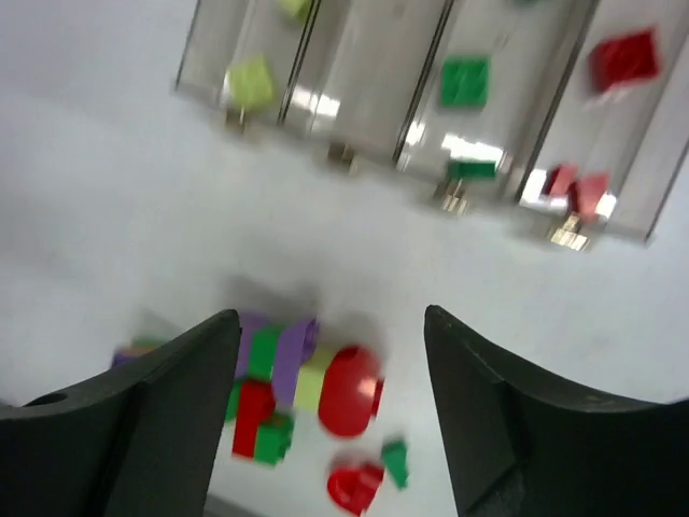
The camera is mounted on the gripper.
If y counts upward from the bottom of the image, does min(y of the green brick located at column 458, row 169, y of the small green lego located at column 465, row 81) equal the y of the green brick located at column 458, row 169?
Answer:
yes
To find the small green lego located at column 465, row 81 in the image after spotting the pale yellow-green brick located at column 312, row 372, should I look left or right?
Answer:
right
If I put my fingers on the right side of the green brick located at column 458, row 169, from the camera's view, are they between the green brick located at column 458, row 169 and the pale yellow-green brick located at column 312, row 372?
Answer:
no
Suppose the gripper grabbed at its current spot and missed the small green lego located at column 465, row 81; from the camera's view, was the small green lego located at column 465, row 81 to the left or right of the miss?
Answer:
right
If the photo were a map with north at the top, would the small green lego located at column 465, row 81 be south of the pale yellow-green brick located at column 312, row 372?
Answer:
no
